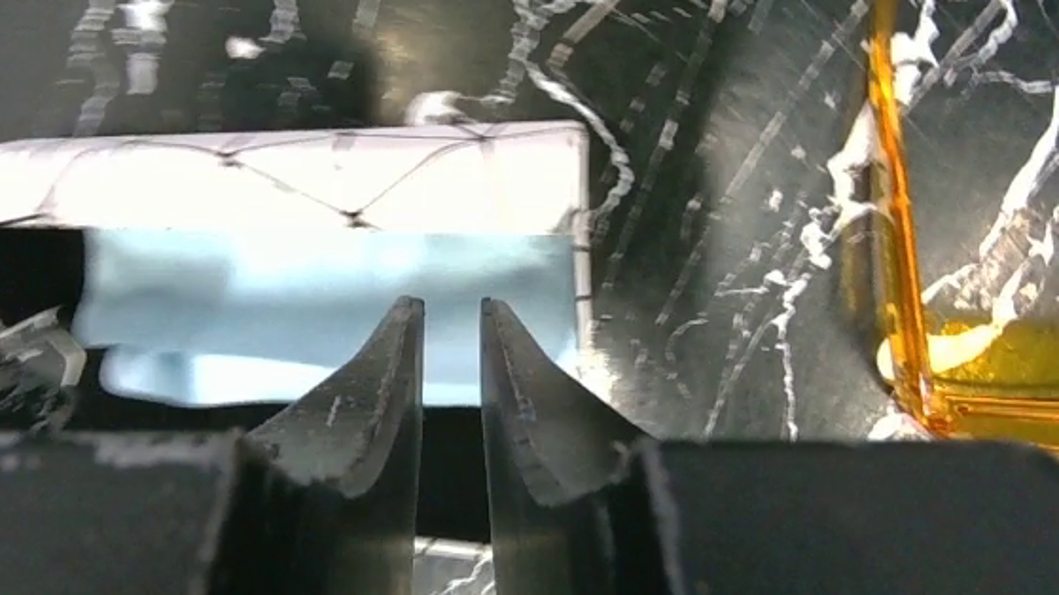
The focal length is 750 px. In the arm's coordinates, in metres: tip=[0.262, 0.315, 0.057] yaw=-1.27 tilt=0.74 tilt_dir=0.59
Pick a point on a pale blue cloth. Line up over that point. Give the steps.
Pale blue cloth: at (211, 317)
Going straight down, the gripper lands at: (496, 267)
Gap right in the picture ≈ -0.082 m
Gap up in the picture ≈ -0.018 m
Picture right, in the arm's axes = (cos(yaw), sin(yaw)) = (cos(-1.27), sin(-1.27)) = (0.296, -0.955)
Picture up, in the arm's axes = (-sin(yaw), cos(yaw)) = (0.955, 0.296)
Move = gap right × picture right + gap up × picture up = -0.082 × (0.296, -0.955) + (-0.018) × (0.955, 0.296) = (-0.041, 0.073) m
Target = tip + move = (0.262, 0.315) + (-0.041, 0.073) = (0.221, 0.388) m
Length of the move = √((-0.041)² + 0.073²) = 0.084 m
Lined up already (within 0.02 m)? 0.084 ≥ 0.02, so no
